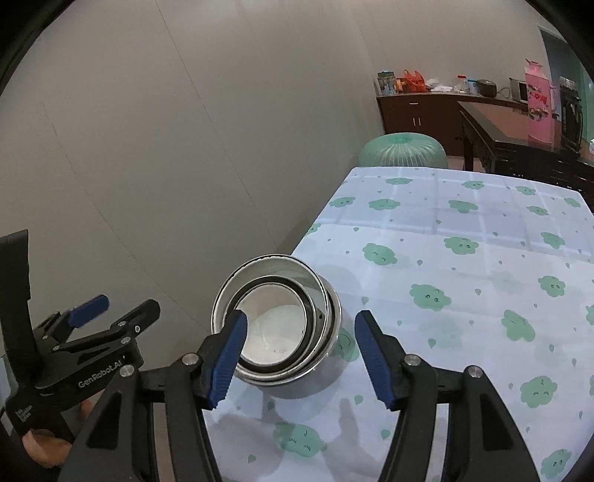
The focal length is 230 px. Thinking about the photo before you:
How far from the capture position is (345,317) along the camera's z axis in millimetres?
323

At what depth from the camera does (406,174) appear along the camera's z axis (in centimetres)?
54.5

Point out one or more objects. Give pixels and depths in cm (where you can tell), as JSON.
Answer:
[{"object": "pink flask", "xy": [538, 108]}, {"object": "green stool", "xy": [402, 149], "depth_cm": 103.0}]

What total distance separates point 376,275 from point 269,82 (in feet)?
2.602

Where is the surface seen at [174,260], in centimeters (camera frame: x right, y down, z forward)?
(-30.5, 1.4, 50.0)

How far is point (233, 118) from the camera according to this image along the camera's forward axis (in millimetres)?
587

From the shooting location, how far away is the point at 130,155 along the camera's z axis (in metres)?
0.362

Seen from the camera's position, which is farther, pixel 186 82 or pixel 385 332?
pixel 186 82

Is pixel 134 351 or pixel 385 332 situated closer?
pixel 134 351

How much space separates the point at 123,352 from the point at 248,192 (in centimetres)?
64.4

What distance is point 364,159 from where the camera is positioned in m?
1.201

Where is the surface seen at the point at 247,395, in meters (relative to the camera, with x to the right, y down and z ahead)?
(-0.074, 0.201, 0.274)

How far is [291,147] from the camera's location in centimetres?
84.2

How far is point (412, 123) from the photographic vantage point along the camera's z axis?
80.02 inches

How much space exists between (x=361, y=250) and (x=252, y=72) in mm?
722

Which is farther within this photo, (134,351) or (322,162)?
(322,162)

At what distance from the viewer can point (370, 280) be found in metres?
0.354

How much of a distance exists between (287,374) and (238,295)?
12.3cm
